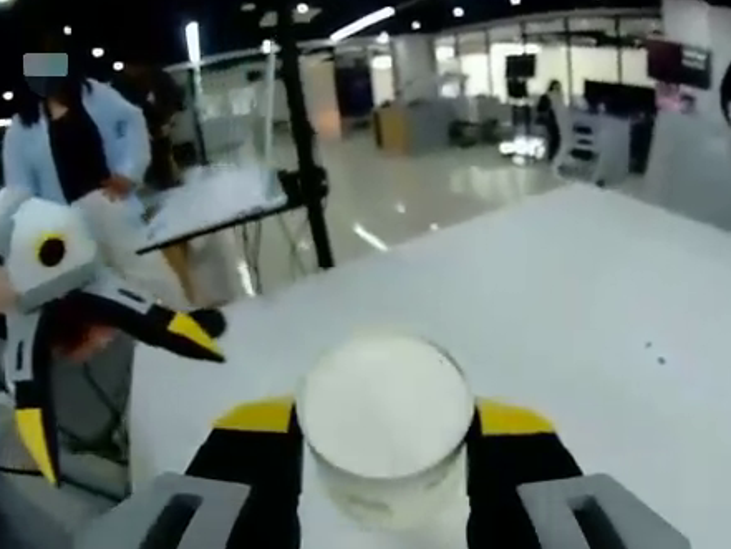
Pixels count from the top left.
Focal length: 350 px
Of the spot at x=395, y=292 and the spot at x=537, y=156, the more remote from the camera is the spot at x=537, y=156.
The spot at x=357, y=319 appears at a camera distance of 0.50 meters.
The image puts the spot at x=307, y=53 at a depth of 4.70 meters.
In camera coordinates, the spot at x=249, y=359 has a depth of 0.44 meters.
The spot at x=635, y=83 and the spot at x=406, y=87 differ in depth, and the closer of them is the spot at x=635, y=83.
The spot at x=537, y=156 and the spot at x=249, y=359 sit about 4.75 meters from each other.
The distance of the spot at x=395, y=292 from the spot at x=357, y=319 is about 0.08 meters.
